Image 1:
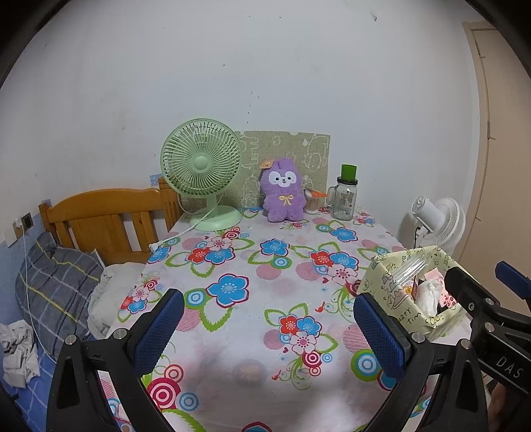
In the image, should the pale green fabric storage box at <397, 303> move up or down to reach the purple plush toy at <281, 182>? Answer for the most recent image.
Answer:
Up.
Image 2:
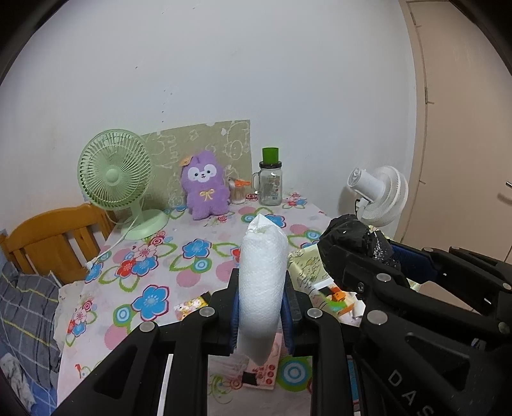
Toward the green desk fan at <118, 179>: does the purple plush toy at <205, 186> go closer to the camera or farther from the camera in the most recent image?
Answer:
Closer.
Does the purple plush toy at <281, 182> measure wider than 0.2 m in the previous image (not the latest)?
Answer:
No.
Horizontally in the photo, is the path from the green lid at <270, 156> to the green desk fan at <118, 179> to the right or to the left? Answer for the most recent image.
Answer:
Left.
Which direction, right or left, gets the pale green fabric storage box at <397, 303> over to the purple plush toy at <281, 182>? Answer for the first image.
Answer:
Left.
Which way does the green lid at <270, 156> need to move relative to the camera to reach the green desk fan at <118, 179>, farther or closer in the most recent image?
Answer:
Closer.
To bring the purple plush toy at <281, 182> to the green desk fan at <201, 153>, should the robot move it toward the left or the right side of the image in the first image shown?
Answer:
Left.
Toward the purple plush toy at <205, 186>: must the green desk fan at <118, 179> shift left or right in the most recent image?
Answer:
Right.
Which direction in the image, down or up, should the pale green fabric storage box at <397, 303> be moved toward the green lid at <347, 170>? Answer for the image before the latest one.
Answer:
Up.
